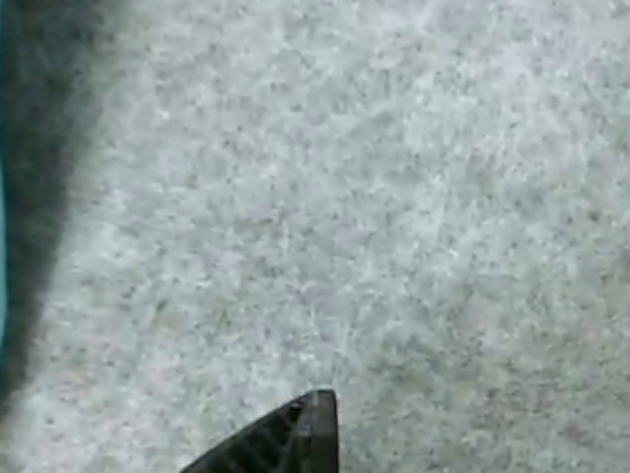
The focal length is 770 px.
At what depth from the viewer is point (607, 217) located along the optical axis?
140 millimetres

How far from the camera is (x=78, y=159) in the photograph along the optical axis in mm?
144

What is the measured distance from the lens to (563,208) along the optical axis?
140 mm

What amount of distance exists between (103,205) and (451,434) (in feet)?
0.251

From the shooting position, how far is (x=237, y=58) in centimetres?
14.3

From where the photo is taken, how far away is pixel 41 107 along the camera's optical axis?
0.144 m

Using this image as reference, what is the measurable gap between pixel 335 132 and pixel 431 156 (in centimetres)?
1.8

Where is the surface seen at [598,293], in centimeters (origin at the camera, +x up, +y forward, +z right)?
(-1.0, 14.0, 5.3)

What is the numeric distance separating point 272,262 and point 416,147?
34 mm

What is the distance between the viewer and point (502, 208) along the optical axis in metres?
0.141

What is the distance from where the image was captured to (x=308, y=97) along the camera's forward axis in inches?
5.62

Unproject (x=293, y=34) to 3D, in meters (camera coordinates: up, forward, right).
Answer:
(0.037, 0.143, -0.004)

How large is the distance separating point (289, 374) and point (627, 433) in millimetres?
64

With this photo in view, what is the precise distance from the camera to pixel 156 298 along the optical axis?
14.3 centimetres

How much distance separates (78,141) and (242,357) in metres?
0.049

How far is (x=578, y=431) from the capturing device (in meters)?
0.140

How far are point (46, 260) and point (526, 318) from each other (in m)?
0.089

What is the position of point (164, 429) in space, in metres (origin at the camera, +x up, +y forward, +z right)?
(-0.036, 0.142, -0.028)
